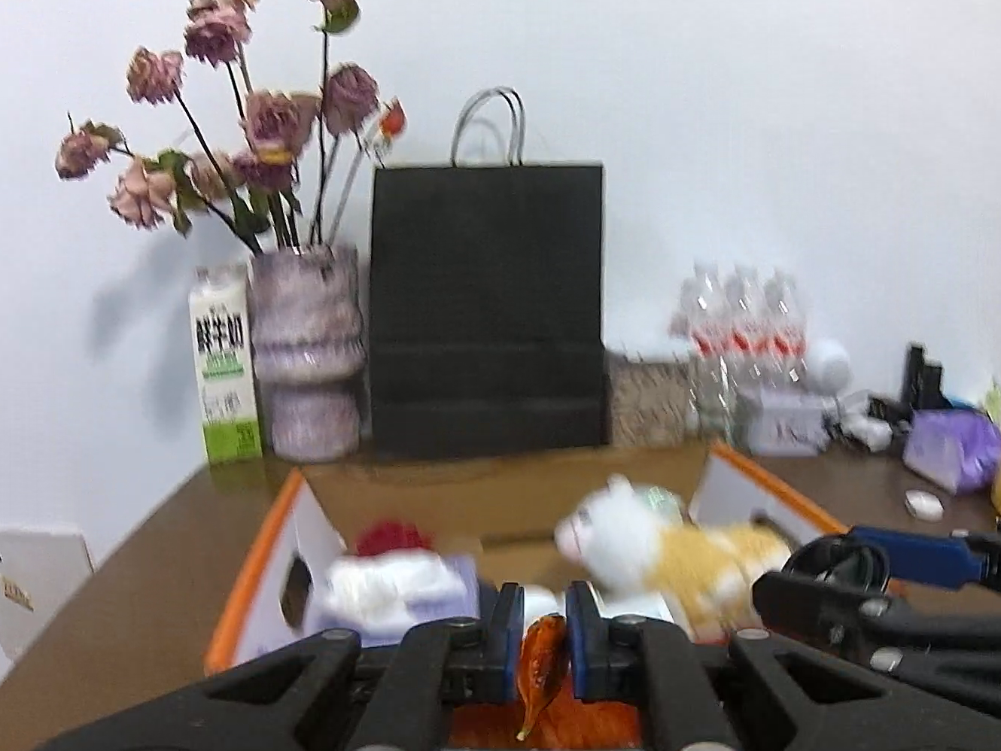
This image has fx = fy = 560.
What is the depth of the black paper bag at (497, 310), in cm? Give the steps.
Physical span: about 25.2 cm
Edges: (369, 314), (601, 307)
Span in pixels = sqrt((601 - 369)^2 + (314 - 307)^2) = 232 px
Depth = focal length * physical span / span in pixels = 560 * 25.2 / 232 = 60.8 cm
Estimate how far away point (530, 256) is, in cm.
57.5
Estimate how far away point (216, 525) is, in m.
0.454
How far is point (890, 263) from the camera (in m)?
0.740
